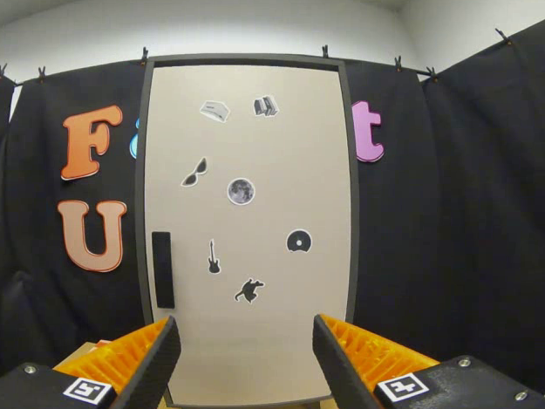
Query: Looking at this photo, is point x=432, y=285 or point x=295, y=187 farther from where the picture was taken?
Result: Point x=432, y=285
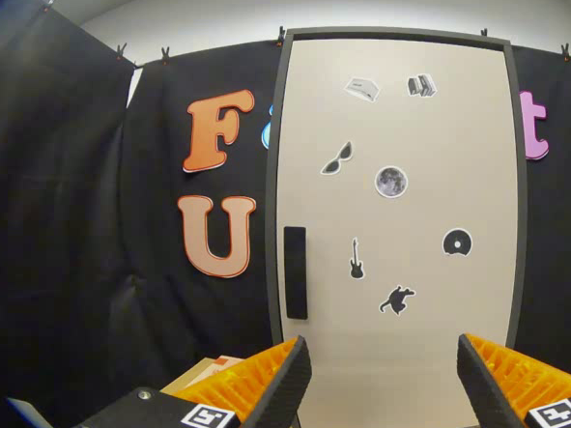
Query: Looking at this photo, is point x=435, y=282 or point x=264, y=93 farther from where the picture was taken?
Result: Point x=264, y=93
